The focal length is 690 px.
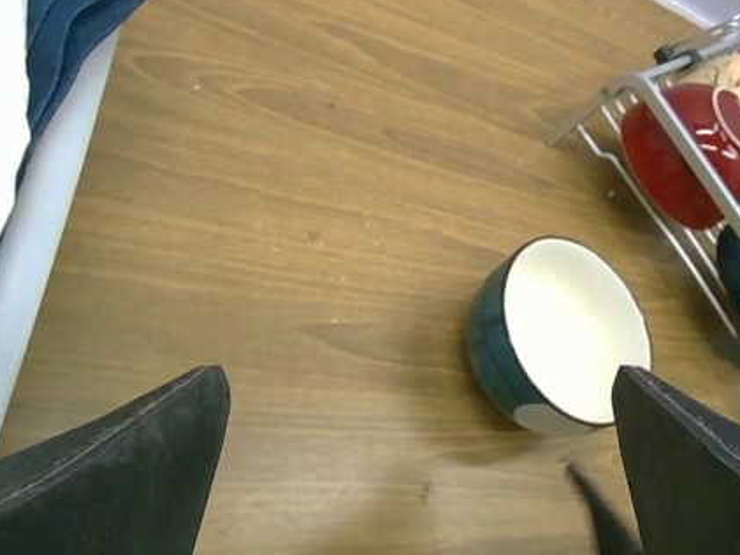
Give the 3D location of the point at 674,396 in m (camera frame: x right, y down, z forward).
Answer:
(0.054, 0.021, 0.116)

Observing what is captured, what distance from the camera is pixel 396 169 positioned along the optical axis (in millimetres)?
450

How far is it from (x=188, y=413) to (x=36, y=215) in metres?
0.122

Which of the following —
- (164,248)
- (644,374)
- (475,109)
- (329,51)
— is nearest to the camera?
(644,374)

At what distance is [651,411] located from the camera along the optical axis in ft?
0.389

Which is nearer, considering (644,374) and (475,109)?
(644,374)

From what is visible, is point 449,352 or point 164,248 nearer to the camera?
point 164,248

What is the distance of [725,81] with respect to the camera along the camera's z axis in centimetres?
54.7

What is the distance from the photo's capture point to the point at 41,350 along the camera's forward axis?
1.013ft

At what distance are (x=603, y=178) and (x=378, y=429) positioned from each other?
31.2cm

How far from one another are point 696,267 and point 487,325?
0.912 ft

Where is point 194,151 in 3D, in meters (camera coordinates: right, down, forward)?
(-0.093, -0.067, 0.385)

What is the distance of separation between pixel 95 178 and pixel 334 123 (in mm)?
150

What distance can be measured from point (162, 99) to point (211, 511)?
0.723ft

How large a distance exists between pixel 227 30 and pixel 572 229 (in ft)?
0.897

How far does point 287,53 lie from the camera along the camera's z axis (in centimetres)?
44.7

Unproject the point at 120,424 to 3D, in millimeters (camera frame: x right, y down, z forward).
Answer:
(-39, 23, 113)

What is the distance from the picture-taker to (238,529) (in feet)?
1.025

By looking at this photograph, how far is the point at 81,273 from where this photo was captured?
331 millimetres

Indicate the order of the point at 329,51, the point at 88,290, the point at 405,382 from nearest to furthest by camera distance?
the point at 88,290
the point at 405,382
the point at 329,51

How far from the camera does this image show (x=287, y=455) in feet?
1.105

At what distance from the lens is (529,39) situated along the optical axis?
1.926 ft

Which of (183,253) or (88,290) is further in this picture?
(183,253)
